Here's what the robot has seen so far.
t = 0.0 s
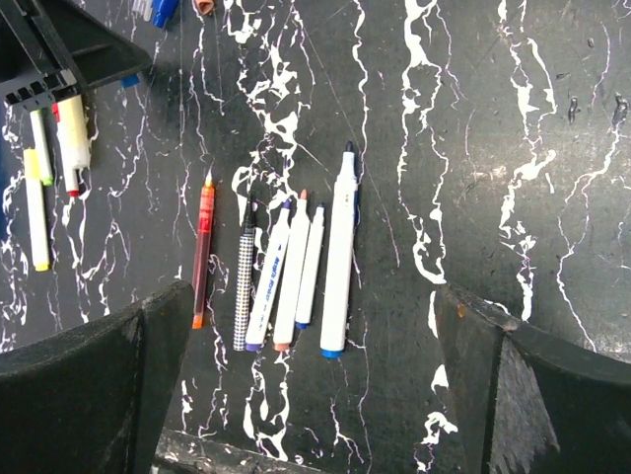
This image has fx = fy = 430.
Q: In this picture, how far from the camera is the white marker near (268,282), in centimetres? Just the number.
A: 30.2
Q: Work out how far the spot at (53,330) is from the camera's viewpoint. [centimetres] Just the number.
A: 44.2
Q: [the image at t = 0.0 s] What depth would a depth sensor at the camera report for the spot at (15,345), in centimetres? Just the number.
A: 47.6
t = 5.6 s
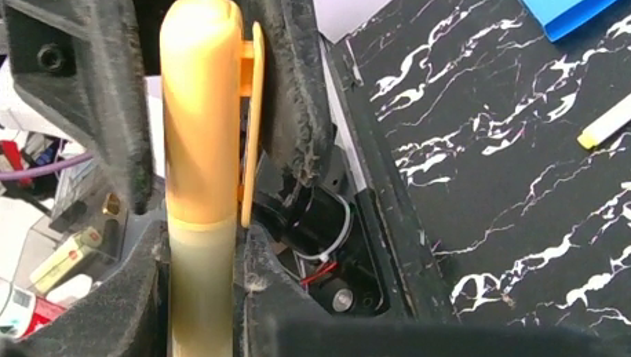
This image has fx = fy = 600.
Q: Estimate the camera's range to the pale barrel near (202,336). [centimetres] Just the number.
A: 13.0
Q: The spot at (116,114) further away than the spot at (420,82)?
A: No
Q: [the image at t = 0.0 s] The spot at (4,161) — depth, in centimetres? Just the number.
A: 47.9
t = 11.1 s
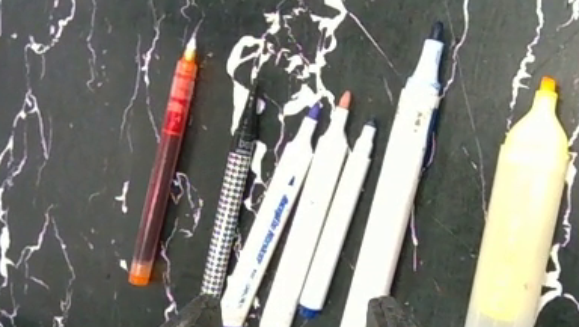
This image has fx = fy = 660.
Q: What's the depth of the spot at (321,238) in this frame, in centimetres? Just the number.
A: 26.9
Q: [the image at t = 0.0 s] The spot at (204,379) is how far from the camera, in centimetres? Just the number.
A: 34.4
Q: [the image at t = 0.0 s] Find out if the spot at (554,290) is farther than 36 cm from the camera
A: No
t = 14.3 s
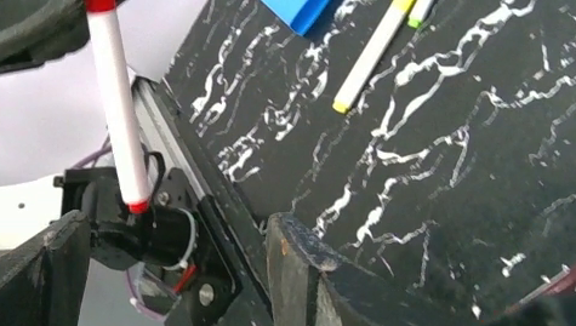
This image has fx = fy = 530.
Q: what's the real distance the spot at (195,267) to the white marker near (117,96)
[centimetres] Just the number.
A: 38.6
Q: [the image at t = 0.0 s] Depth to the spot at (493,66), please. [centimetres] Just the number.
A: 23.8
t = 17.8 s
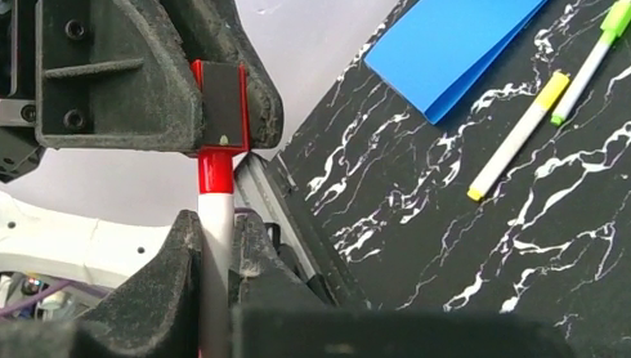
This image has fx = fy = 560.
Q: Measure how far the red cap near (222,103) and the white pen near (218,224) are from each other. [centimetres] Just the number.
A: 3.0
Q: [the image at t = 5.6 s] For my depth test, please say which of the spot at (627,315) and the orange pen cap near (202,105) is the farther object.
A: spot at (627,315)
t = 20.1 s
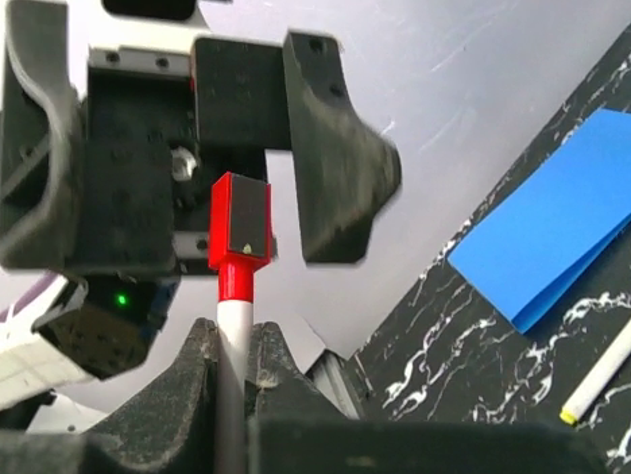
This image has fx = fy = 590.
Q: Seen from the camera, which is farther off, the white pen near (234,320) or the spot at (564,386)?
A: spot at (564,386)
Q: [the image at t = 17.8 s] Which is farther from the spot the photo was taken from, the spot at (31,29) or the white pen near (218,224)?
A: spot at (31,29)
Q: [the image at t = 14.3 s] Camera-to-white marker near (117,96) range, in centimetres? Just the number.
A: 15.8
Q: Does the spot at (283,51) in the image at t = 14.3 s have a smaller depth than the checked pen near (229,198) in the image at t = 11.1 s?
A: No
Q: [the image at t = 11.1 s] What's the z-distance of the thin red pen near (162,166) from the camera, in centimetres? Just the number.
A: 31.5
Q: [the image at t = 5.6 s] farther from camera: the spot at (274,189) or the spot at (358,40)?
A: spot at (358,40)
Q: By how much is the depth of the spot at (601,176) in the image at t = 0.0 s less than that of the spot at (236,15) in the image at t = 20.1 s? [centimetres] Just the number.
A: 45.3
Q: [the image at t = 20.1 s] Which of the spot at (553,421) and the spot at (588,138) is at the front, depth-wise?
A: spot at (553,421)
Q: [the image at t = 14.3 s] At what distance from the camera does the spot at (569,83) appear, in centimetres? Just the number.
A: 33.3
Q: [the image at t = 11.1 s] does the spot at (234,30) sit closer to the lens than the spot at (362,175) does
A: No
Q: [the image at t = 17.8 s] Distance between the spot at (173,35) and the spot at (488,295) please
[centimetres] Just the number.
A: 35.8
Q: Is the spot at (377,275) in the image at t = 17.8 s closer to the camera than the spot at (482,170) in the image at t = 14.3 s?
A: No
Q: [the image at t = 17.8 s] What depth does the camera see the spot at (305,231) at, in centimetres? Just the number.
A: 64.1
